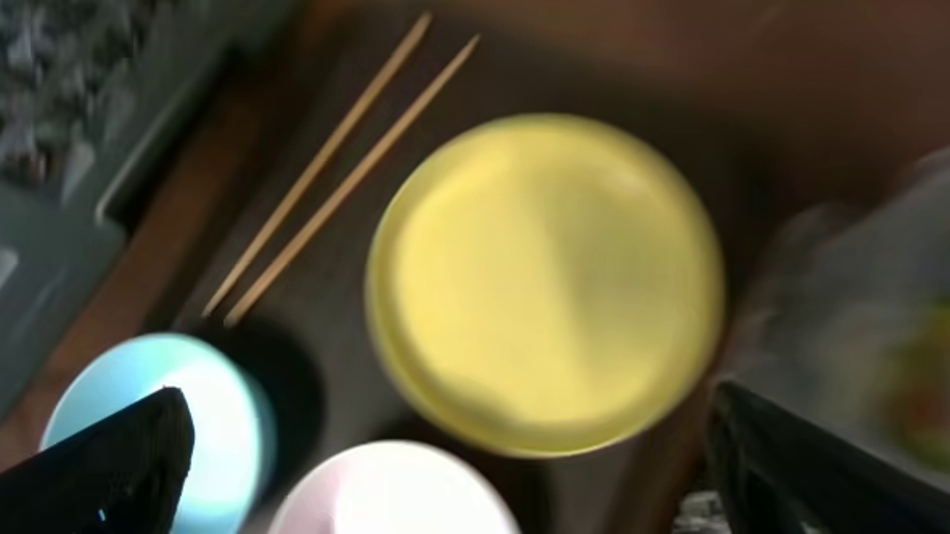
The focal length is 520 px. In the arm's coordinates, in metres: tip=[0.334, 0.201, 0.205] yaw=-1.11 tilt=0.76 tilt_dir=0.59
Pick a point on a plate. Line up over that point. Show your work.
Plate: pixel (547, 279)
Spot straight below the gripper: (481, 423)
Gap right in the image: about 0.040 m
Gap up in the image: about 0.081 m
Image right, in the arm's axes = (cos(yaw), sin(yaw)) = (cos(-1.11), sin(-1.11)) = (0.445, -0.896)
Image up, in the arm's axes = (-sin(yaw), cos(yaw)) = (0.896, 0.445)
Move = gap right * image right + gap up * image up = 0.040 * (0.445, -0.896) + 0.081 * (0.896, 0.445) = (0.090, 0.000) m
New position = tip + move = (0.334, 0.201) + (0.090, 0.000) = (0.424, 0.201) m
Length of the move = sqrt(0.090^2 + 0.000^2) = 0.090 m
Lined up before the move (within 0.02 m)? 0.090 >= 0.02, so no
